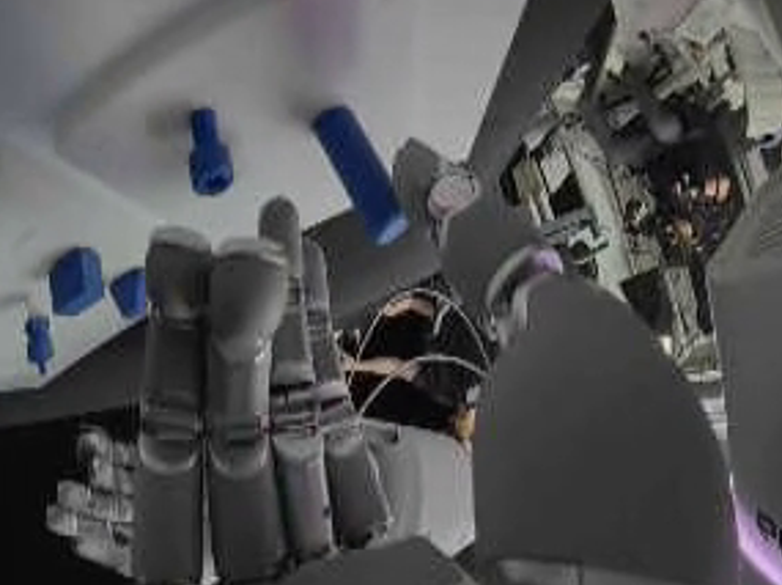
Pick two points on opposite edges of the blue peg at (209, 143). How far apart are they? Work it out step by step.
Physical size ≈ 2.2 cm
Opposite edges: (209, 108), (209, 196)
Apparent size = 196 − 108 = 88 px
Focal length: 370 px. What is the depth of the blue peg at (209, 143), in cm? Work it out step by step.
Depth = focal length × physical size / apparent size = 370 × 2.2 / 88 = 9.3 cm
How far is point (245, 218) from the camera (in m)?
0.18
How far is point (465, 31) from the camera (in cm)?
12.0
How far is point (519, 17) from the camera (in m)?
0.12
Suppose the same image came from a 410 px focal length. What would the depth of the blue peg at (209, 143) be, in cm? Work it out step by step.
Depth = focal length × physical size / apparent size = 410 × 2.2 / 88 = 10.3 cm
